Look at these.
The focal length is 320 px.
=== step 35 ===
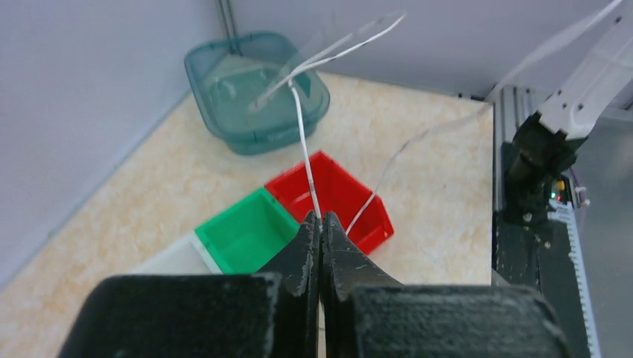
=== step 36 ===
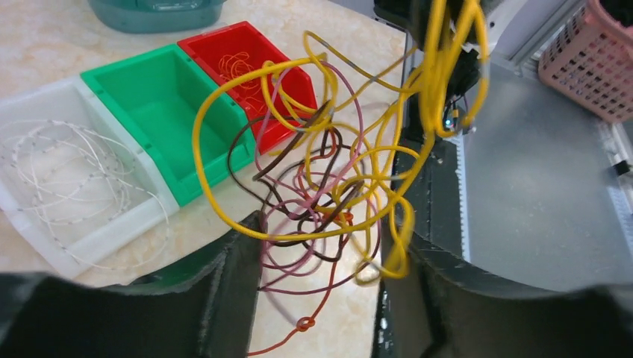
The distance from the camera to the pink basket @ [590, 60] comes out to 71.4 centimeters.
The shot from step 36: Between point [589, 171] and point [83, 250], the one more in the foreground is point [83, 250].
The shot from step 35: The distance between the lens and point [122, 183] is 61.1 centimeters.
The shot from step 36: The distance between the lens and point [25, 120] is 33.6 centimeters.
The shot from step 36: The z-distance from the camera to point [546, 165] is 64.3 centimeters.
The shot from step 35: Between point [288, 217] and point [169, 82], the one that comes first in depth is point [288, 217].
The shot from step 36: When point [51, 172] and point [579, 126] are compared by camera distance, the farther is point [579, 126].
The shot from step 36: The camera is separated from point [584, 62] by 72.2 centimeters.
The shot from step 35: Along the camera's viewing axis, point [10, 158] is 48.1 centimeters out.
